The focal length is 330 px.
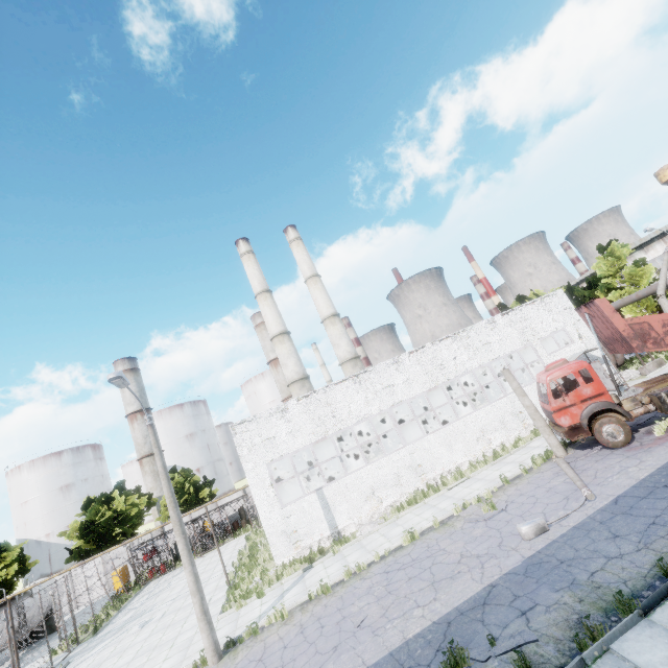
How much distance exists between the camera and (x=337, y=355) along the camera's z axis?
42.4 metres

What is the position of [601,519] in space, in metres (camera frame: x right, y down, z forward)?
(7.80, 5.40, 9.73)

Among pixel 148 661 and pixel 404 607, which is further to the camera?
pixel 148 661

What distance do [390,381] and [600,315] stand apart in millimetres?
11232

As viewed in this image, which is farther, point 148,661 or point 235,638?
point 148,661

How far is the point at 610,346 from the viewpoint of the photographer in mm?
15875

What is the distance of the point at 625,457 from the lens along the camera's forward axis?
1277 centimetres

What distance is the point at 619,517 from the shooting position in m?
9.46

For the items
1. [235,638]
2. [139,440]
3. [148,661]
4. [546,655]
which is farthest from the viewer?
[139,440]

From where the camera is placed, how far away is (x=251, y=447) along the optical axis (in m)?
18.9

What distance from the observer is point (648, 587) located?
270 inches

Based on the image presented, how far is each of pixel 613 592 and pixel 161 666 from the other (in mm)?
15700

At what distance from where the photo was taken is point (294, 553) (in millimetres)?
17359

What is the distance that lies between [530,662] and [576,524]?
5265mm

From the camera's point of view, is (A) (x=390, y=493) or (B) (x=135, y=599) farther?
(B) (x=135, y=599)

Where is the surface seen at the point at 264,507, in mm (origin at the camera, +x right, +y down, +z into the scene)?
(-3747, 9382, 18031)

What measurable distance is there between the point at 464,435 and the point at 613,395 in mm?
8727

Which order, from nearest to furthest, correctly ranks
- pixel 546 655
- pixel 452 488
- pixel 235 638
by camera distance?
pixel 546 655
pixel 235 638
pixel 452 488

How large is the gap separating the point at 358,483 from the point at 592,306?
1475cm

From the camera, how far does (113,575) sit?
88.2 feet

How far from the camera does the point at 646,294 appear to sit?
2172 cm

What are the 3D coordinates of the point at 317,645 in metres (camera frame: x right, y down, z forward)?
(-0.48, 9.17, 9.83)

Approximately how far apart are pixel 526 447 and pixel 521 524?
33.9ft
